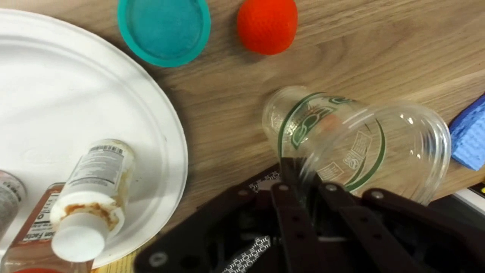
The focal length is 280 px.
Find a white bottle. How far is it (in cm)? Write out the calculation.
Position in the image: (88, 207)
Edge pixels: (65, 185), (124, 218)
Apparent span = sqrt((124 - 65)**2 + (218 - 185)**2) = 68 px
Actual span ~ 4.2 cm
Distance = focal length * actual span / apparent span = 280 * 4.2 / 68 = 17.3 cm
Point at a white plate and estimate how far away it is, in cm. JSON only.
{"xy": [81, 97], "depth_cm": 21.1}
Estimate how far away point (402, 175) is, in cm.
18.2
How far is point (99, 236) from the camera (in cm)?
15.5
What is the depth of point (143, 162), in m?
0.243
